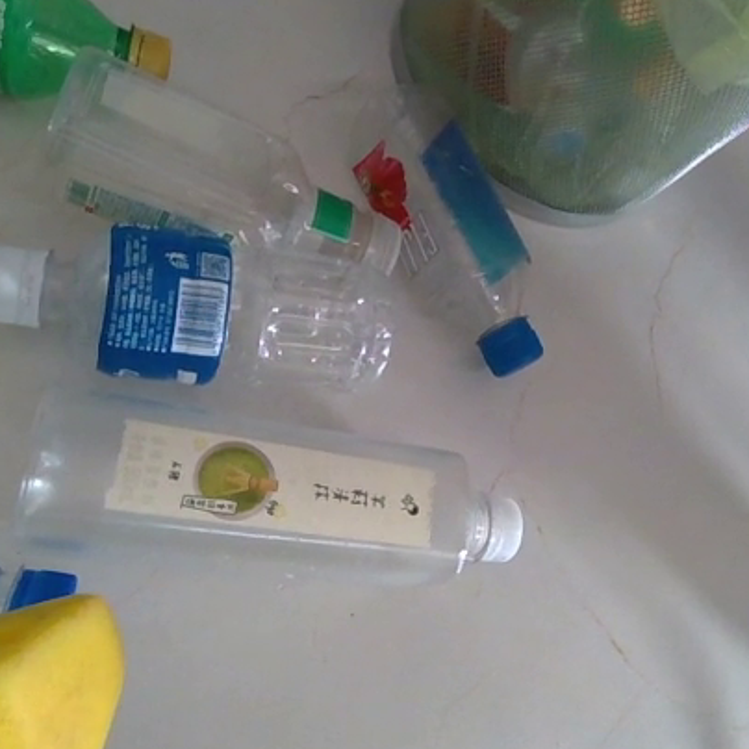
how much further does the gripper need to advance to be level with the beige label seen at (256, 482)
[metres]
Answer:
About 0.156 m.
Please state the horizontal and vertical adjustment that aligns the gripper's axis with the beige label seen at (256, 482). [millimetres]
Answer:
Left: 76 mm; down: 88 mm.
